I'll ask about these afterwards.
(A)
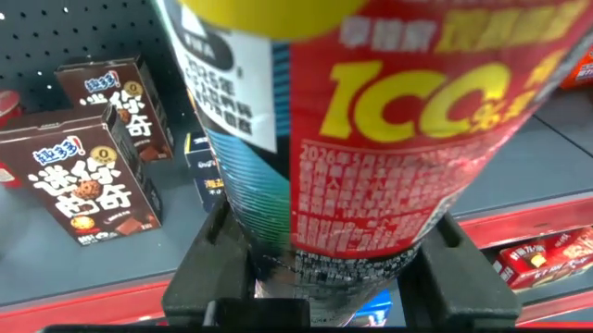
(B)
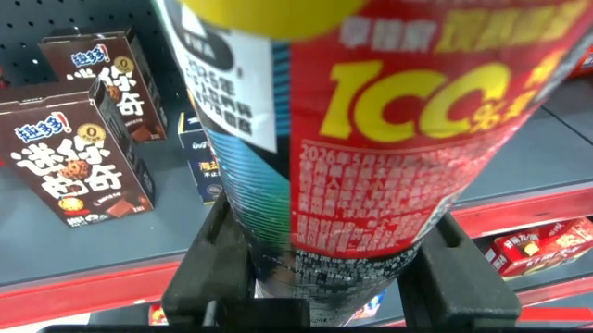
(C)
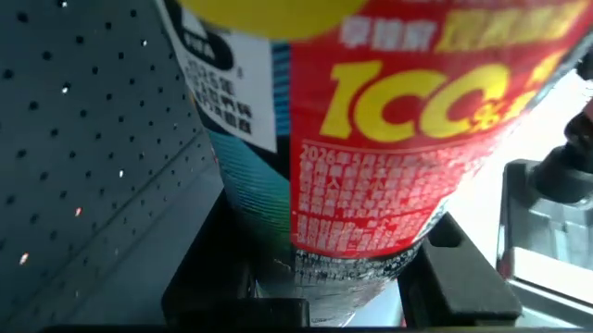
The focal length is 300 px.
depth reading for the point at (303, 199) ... 2.1 inches
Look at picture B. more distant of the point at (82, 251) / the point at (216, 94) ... the point at (82, 251)
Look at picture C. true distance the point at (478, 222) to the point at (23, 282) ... 22.2 inches
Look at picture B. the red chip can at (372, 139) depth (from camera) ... 1.6 inches
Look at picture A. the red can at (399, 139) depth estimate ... 1.7 inches
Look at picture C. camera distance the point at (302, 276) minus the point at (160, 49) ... -8.1 inches
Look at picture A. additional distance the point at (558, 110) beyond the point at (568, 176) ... 4.9 inches
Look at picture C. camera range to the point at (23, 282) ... 9.4 inches
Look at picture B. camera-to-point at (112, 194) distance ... 12.3 inches
